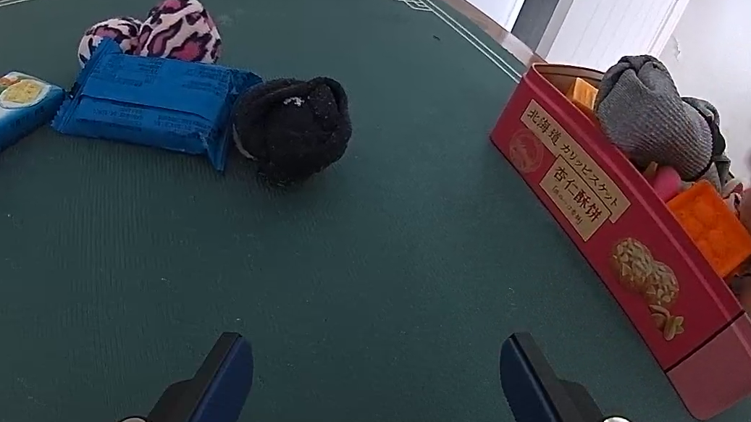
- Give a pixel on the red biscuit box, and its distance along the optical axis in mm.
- (x=623, y=220), 221mm
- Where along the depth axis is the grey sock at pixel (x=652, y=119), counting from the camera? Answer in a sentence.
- The camera is 203mm from the grey sock at pixel (x=652, y=119).
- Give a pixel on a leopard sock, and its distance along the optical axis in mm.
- (x=167, y=32), 213mm
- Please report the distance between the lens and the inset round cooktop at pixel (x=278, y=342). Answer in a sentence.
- I'd need a view that shows the inset round cooktop, and this one doesn't.
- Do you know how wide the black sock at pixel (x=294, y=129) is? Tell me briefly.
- roughly 55mm
